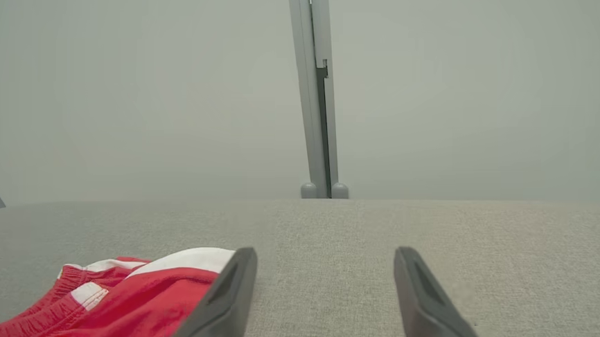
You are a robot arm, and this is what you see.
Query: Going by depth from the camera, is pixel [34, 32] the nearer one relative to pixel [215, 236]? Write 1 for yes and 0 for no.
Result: 0
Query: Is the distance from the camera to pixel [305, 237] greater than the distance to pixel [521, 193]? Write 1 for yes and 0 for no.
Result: 0
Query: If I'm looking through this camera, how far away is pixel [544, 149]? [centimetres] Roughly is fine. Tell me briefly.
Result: Roughly 67 cm from the viewpoint.
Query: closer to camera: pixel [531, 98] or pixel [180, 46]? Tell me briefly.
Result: Pixel [531, 98], it seems.
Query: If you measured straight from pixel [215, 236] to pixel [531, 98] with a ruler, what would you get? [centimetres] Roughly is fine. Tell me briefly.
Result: Approximately 62 cm.
